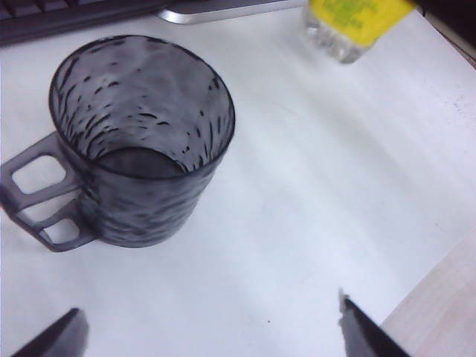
> If the arm must approach the dark cup from the side without crossing over the bottle located at 344,27 in the image, should it come from the right or left?
left
> If I crop a thin strip at a time from the right side, which of the bottle located at 344,27 or the dark cup stays in the picture longer?
the dark cup
